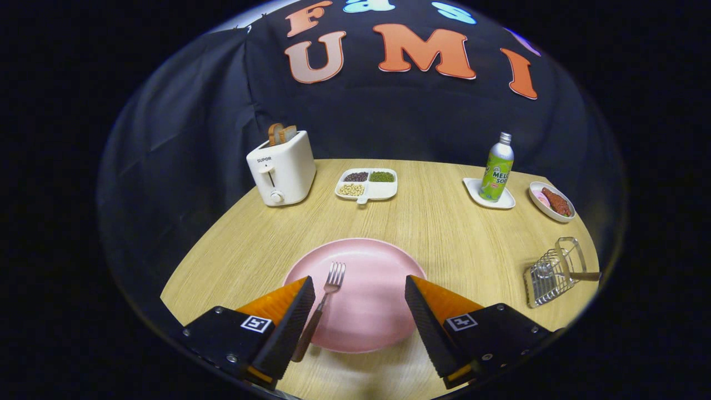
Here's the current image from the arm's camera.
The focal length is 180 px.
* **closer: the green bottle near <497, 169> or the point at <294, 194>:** The green bottle near <497, 169>.
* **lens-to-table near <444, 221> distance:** 35.2 centimetres.
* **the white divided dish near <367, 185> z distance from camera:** 47.1 centimetres.
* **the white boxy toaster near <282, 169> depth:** 38.0 centimetres.
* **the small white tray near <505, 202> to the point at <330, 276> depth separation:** 10.7 centimetres.
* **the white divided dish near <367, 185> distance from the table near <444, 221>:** 22.0 centimetres.
